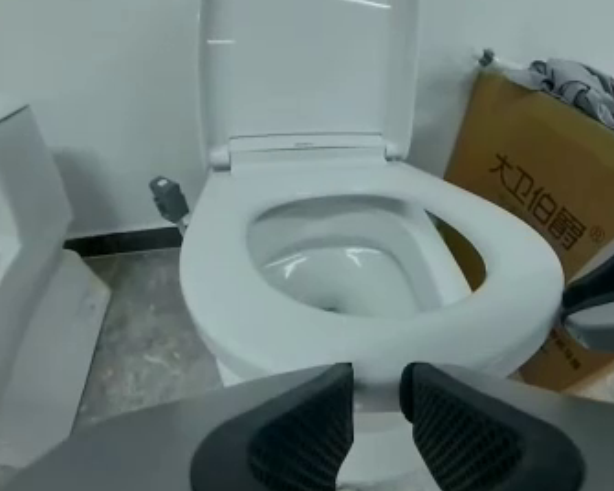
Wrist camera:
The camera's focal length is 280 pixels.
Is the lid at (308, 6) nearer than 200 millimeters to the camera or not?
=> no
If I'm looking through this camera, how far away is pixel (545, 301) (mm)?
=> 114 millimeters
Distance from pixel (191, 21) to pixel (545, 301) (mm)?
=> 807 millimeters
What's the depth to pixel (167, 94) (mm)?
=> 652 millimeters
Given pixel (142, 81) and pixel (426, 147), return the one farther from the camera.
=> pixel (426, 147)
